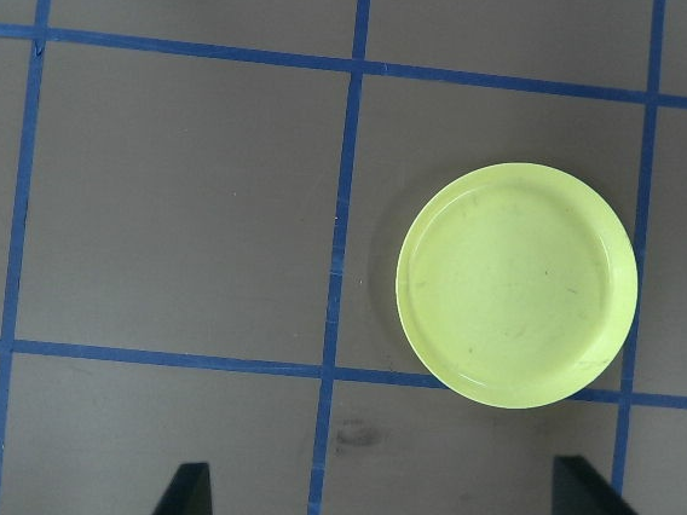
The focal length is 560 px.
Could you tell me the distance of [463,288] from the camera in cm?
43.1

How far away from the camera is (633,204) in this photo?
1.450 ft

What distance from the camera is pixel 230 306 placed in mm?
425

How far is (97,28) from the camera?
1.375 feet

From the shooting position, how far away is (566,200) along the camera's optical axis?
429mm

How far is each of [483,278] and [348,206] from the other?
0.118 metres

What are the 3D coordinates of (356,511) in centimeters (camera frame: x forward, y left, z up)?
(43.1, -1.0, -19.7)

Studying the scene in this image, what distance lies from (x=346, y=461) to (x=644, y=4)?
16.79 inches

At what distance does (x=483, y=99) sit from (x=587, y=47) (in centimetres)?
9.2

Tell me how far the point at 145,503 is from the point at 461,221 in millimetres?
323

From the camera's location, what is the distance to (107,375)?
42.0cm

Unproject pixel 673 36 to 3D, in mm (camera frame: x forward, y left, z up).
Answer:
(443, -260, 174)

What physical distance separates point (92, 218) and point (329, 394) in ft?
0.735

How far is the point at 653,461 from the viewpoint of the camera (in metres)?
0.444

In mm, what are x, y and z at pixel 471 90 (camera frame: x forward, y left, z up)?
(435, -99, 130)

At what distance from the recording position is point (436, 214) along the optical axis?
16.82 inches

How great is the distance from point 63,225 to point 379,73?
0.871ft

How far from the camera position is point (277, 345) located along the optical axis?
0.427m
